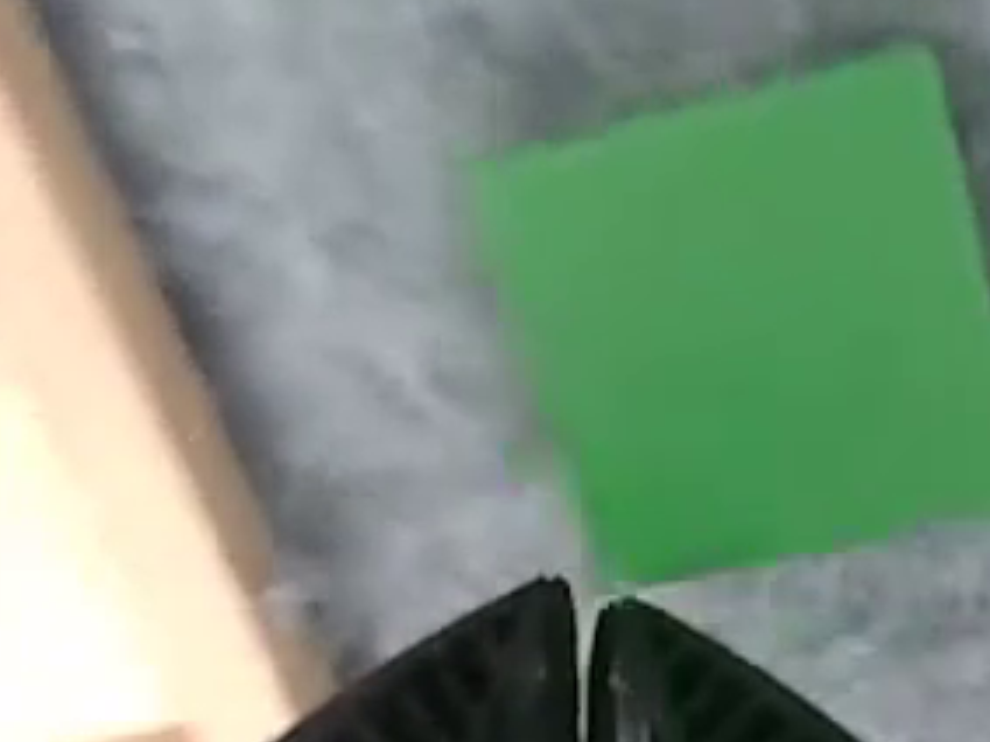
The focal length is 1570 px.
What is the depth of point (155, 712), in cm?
14.3
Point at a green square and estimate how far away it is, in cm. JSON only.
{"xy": [757, 316], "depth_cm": 11.8}
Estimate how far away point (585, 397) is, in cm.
12.1
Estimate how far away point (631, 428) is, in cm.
12.1
